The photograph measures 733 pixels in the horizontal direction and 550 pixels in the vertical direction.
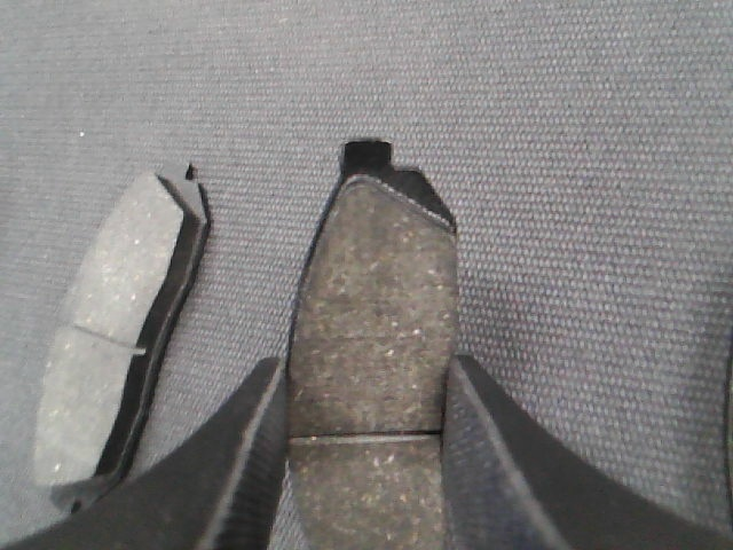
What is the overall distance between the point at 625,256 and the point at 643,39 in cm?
6.2

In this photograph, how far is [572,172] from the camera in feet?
0.522

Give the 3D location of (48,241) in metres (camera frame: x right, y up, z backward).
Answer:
(-0.124, 0.006, -0.222)

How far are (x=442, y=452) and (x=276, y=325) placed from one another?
80mm

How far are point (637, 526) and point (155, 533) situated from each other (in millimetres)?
54

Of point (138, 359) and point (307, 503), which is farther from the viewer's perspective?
point (138, 359)

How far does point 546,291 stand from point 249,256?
0.096 meters

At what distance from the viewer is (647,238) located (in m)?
0.149

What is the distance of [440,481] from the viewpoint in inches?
4.69

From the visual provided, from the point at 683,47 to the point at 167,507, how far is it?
16.6 centimetres

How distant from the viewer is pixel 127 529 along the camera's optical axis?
0.063 m

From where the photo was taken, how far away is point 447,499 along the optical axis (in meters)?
0.114

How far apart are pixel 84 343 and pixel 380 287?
0.418 feet

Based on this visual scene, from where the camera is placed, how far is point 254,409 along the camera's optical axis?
0.315ft

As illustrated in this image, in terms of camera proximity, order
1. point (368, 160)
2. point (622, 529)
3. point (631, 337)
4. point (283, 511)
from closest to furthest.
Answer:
point (622, 529) < point (368, 160) < point (631, 337) < point (283, 511)

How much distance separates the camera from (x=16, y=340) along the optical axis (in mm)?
218

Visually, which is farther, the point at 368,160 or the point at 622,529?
the point at 368,160

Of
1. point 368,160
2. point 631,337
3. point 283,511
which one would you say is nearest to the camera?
point 368,160

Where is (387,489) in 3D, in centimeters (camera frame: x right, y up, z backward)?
(0.4, -4.9, -11.8)

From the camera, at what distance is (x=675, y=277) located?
14.5 cm

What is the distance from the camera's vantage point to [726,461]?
133 millimetres

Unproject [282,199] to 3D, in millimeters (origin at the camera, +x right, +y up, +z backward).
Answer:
(-28, 19, -190)
